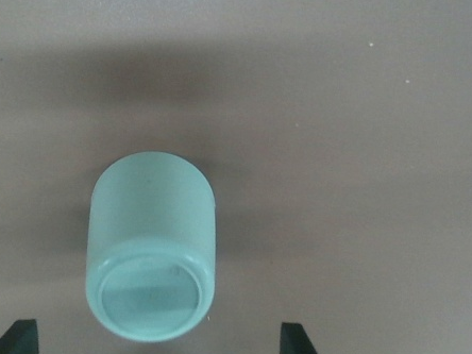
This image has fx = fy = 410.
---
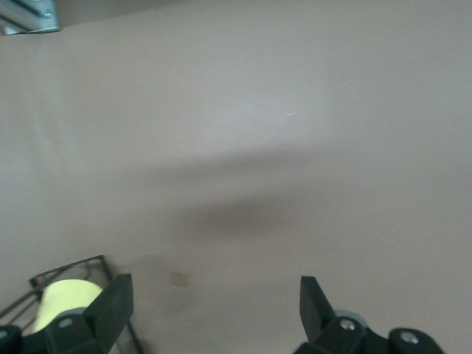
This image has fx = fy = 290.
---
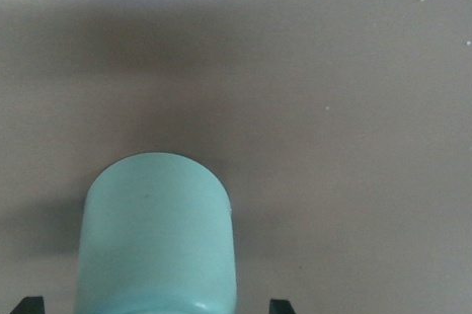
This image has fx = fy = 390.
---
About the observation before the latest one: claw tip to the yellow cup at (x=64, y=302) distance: 23cm
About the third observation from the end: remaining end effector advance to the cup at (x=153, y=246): 1cm
